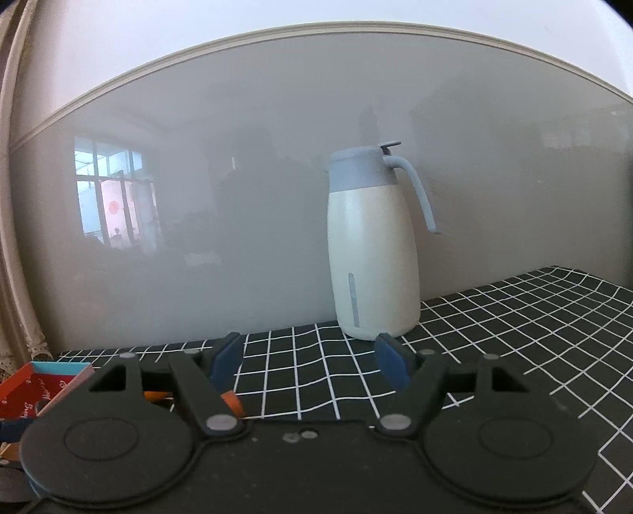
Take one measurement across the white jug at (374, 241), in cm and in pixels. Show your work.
True span ≈ 12.1 cm
Opposite edges: (328, 244), (415, 240)
Apparent span = √((415 − 328)² + (244 − 240)²) = 87 px
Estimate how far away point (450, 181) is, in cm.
48.7
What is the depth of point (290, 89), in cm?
44.4
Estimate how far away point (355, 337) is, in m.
0.411
